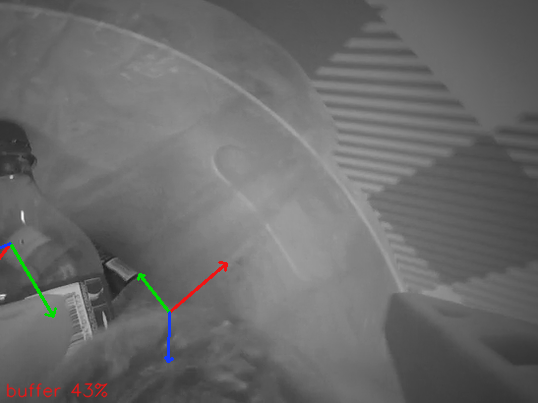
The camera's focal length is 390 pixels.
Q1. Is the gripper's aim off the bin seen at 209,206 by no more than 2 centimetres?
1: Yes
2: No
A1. 2

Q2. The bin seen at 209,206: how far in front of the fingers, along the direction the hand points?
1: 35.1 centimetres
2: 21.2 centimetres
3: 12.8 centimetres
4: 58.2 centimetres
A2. 3

